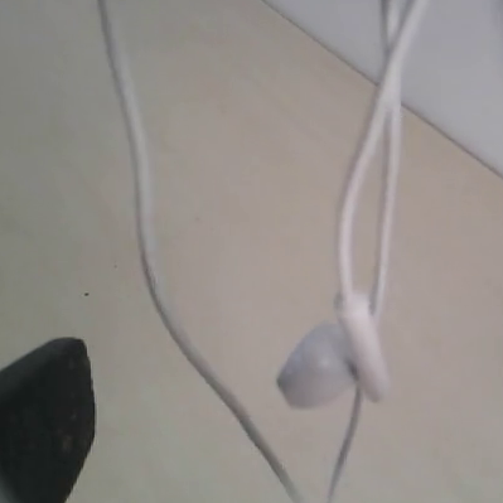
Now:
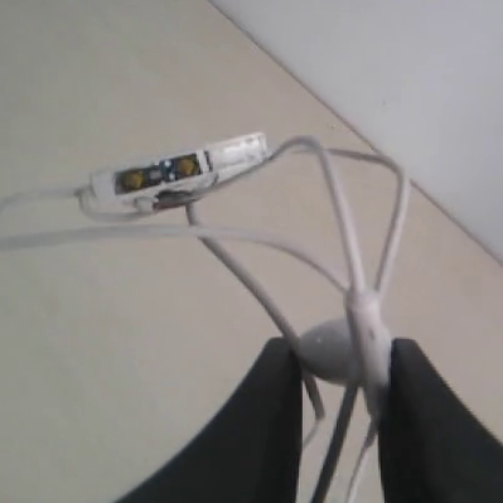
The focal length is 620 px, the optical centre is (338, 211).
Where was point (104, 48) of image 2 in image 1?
[297, 149]
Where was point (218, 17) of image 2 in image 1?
[406, 113]
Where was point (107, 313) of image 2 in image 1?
[298, 421]
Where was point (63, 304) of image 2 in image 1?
[252, 408]
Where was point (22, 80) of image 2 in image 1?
[222, 180]
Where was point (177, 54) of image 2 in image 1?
[366, 151]
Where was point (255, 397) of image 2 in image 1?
on the gripper
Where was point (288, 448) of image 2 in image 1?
on the gripper
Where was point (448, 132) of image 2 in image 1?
out of view
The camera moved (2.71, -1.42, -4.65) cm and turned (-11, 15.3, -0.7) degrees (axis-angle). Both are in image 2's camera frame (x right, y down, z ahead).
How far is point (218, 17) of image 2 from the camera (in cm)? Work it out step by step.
Same point in image 1: (406, 113)
Lens distortion: small
With the camera's turn undone = (406, 113) rotated by (11, -15.3, 0.7) degrees = (240, -16)
Shift in y = -16 − 17 = -33 px
Pixels from centre = -16 − 211 = -227 px
Depth = (focal length × move down − pixels from centre × move ahead) / shift = (620 × (-1.42) − (-227) × (-4.65)) / (-33) = (-880.4 − 1055.55) / (-33) = -1935.95 / (-33) = 58.7 cm
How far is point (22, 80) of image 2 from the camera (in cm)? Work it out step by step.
Same point in image 1: (222, 180)
Lens distortion: small
With the camera's turn undone = (222, 180) rotated by (11, -15.3, 0.7) degrees = (31, 46)
Shift in y = 46 − 80 = -34 px
Pixels from centre = 46 − 211 = -165 px
Depth = (focal length × move down − pixels from centre × move ahead) / shift = (620 × (-1.42) − (-165) × (-4.65)) / (-34) = (-880.4 − 767.25) / (-34) = -1647.65 / (-34) = 48.5 cm
